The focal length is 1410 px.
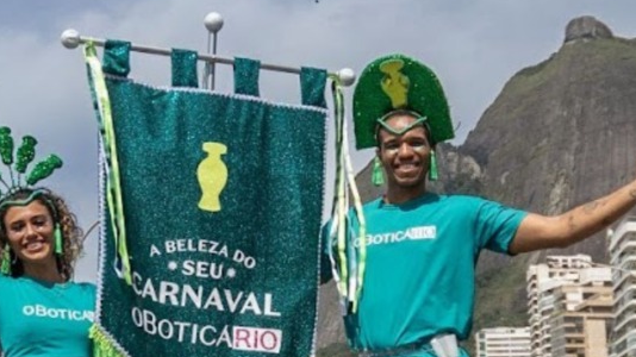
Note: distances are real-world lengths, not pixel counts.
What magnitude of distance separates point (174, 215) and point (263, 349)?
61 cm

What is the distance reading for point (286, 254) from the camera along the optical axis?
5.41 m

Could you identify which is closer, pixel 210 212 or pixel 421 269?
pixel 421 269

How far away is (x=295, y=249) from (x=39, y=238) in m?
0.98

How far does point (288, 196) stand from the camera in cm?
542

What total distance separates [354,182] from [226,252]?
608 millimetres

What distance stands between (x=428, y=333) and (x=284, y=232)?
49.1 inches

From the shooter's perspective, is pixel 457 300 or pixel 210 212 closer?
pixel 457 300

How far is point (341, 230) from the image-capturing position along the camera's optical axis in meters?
4.86

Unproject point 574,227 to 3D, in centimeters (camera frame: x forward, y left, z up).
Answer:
(424, -75, -14)

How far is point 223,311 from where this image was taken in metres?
5.31

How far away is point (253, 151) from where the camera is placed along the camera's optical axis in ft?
17.9

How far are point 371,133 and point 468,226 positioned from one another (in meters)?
0.49

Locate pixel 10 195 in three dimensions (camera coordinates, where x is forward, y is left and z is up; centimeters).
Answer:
(515, 114, -7)

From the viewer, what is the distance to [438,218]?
443 cm

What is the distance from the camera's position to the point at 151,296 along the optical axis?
5.18 metres

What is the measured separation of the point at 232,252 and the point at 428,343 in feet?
4.17

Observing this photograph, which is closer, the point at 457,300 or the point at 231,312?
the point at 457,300

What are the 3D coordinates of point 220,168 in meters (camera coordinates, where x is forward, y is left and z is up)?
(5.38, 0.37, 0.04)

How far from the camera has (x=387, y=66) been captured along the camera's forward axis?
4.59 meters

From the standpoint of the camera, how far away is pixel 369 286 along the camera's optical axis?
4.49 meters
